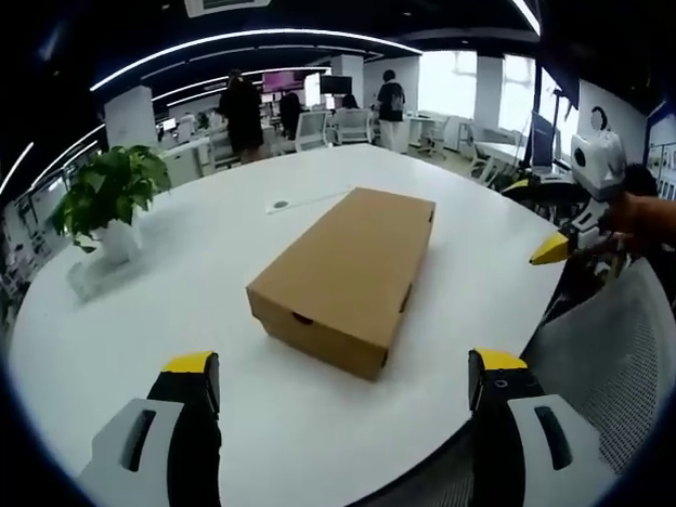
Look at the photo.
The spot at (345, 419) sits 193 mm from the camera.
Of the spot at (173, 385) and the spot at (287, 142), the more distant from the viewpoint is the spot at (287, 142).
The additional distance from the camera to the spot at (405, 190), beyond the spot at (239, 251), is 214 mm.
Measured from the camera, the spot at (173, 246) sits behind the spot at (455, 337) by 199 mm.
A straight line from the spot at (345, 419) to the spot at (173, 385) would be 191 mm long.
